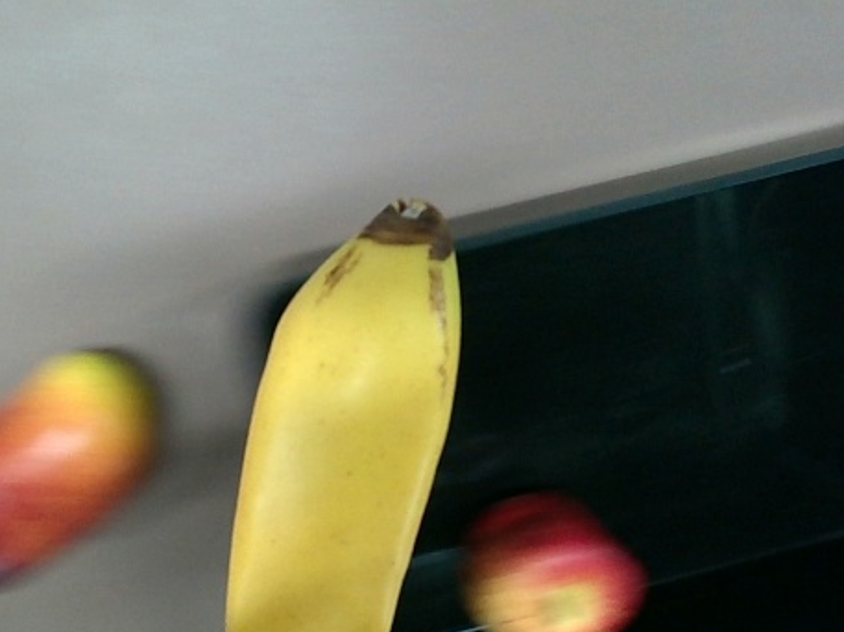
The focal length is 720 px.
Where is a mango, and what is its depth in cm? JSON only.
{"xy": [34, 470], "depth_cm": 28.0}
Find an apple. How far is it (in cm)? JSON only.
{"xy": [553, 577], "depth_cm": 30.9}
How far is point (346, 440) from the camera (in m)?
0.128
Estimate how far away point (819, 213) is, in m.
0.327
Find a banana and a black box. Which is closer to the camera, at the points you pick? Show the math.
Banana: at (331, 518), depth ≈ 13.3 cm
Black box: at (791, 573), depth ≈ 38.2 cm
Depths: 13.3 < 38.2
Closer to the camera: banana
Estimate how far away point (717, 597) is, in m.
0.376
